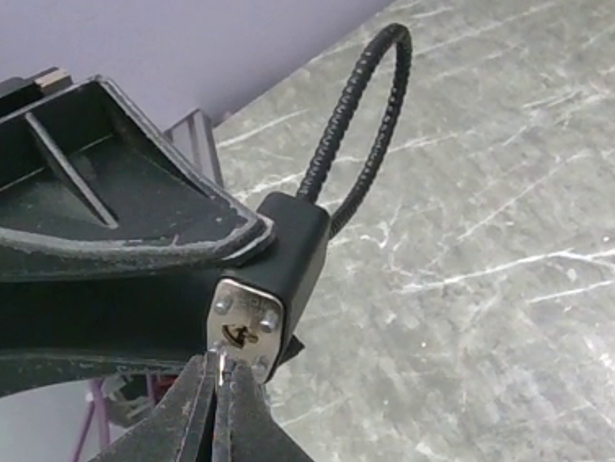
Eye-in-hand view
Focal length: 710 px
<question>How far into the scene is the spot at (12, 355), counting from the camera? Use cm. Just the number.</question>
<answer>18.5</answer>
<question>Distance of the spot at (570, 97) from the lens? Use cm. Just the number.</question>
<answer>51.6</answer>
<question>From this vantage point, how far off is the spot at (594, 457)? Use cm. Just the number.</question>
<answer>37.2</answer>
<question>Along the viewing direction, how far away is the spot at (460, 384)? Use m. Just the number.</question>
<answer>0.434</answer>
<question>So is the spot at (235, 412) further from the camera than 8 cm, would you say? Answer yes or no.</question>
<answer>yes</answer>
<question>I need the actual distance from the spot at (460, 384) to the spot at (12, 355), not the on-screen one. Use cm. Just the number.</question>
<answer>30.9</answer>
